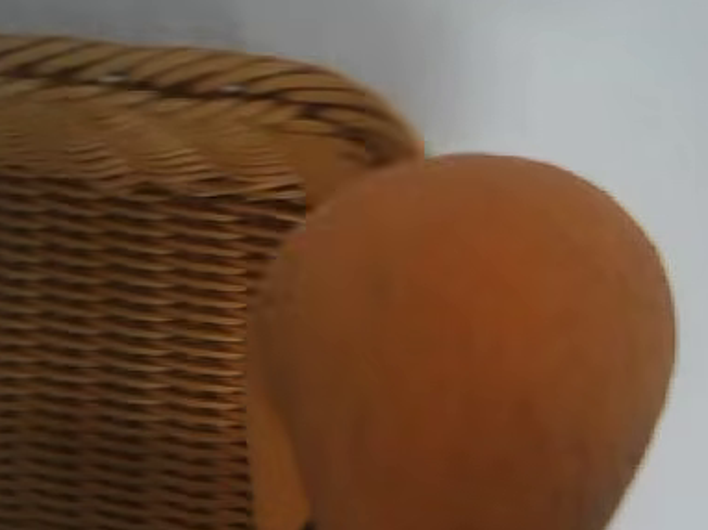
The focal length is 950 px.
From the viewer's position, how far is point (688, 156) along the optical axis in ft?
0.88

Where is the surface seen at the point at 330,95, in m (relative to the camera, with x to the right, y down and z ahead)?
(-0.005, -0.037, 0.209)

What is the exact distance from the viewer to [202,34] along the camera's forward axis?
0.976 ft

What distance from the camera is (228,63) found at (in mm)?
211

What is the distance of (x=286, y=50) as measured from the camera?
292mm

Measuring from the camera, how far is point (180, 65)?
213mm

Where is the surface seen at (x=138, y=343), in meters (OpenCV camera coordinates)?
(-0.067, 0.025, 0.304)

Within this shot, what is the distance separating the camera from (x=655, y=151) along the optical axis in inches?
10.68

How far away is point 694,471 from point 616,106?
11.0 cm

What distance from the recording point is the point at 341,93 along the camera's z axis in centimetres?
20.9

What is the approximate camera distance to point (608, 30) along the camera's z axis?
27.3 centimetres

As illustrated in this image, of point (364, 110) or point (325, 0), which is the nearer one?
point (364, 110)

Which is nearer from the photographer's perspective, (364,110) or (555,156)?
(364,110)

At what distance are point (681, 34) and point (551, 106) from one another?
42 mm

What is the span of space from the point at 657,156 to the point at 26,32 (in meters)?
0.20

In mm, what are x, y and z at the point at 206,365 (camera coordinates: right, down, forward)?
(-45, 31, 299)

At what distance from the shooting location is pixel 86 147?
26.9cm

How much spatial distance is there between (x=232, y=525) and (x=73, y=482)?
54 mm

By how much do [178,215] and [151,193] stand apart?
0.035 feet

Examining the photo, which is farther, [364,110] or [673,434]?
[673,434]

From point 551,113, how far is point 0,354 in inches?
7.41
